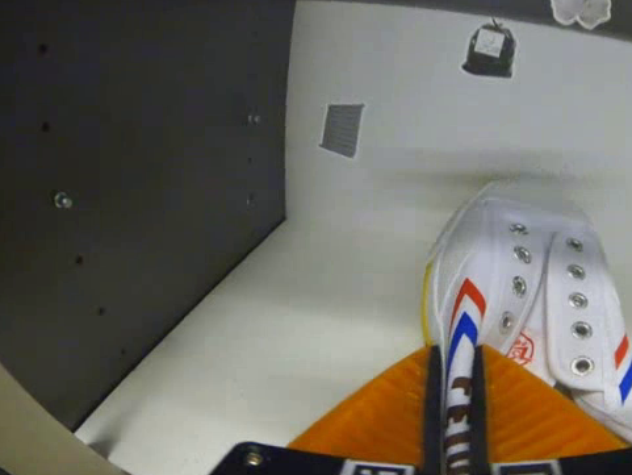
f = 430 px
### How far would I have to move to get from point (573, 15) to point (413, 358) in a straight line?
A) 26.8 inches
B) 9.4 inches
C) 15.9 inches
B

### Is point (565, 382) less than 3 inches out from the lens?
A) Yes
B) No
B

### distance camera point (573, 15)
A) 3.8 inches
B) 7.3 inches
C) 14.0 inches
B

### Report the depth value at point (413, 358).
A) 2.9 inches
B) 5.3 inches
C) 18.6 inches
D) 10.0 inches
B

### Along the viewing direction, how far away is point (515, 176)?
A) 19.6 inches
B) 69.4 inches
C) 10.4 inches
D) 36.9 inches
C

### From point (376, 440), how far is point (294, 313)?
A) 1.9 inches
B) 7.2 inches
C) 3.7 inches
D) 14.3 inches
B

